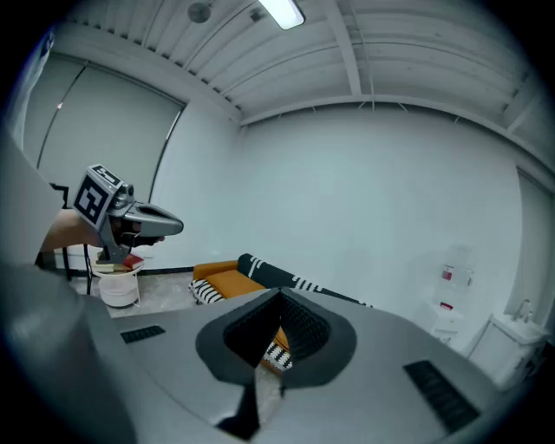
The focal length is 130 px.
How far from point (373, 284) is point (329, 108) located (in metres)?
1.986

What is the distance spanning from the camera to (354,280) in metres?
0.975

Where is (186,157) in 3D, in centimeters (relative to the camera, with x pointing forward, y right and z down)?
(148.3, -130.6, -90.8)

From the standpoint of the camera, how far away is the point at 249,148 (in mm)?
1915

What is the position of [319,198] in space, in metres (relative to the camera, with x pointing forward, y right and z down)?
(1.249, 0.392, -0.241)

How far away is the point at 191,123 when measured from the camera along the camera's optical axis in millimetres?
1399

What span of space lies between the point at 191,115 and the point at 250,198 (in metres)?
1.548

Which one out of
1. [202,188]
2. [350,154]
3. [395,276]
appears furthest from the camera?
[202,188]

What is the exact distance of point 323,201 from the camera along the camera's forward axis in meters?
1.224

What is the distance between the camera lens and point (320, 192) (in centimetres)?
125.0

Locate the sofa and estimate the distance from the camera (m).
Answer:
(220,280), 1.123 m

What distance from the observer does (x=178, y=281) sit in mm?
1440

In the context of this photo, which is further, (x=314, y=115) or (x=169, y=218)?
(x=314, y=115)

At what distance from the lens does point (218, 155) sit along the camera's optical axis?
6.061 ft

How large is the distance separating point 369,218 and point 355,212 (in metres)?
0.136

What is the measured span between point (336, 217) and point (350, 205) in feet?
0.526

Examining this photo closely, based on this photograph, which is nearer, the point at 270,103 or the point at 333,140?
the point at 333,140

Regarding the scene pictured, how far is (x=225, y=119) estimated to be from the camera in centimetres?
178.1
